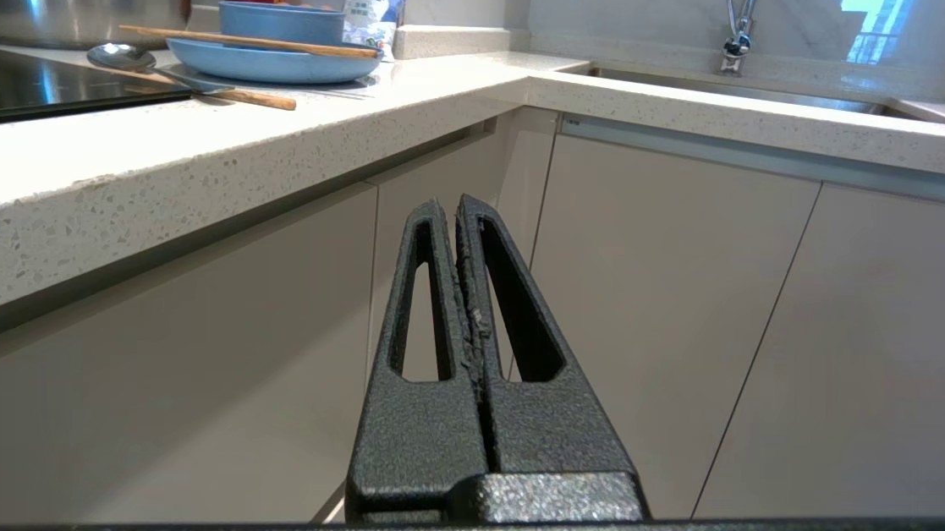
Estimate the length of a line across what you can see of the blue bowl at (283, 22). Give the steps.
Real span ≈ 11.3 cm
Edges: (220, 16), (342, 28)
Span in the image = √((342 − 220)² + (28 − 16)²) = 123 px
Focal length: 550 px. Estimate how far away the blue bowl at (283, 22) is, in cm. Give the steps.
Depth = focal length × real span ÷ span in the image = 550 × 11.3 ÷ 123 = 50.5 cm
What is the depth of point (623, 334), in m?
0.832
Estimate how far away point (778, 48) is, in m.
1.115
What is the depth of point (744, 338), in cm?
74.8
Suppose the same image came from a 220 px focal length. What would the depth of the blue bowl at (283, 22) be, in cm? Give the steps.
Depth = focal length × real span ÷ span in the image = 220 × 11.3 ÷ 123 = 20.2 cm
